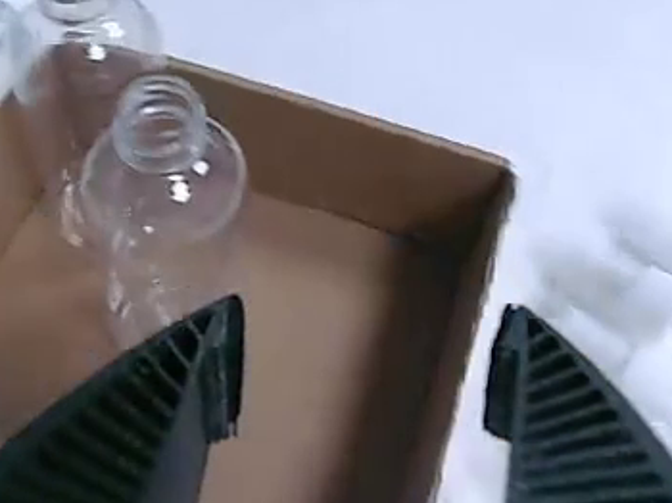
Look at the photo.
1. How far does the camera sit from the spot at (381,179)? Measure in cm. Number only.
28.3
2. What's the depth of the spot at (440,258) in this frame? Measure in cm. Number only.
30.9
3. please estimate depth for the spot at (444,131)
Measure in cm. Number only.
34.3
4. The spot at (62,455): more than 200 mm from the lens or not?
No
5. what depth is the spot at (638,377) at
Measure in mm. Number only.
278
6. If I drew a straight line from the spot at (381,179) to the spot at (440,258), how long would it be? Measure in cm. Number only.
4.3
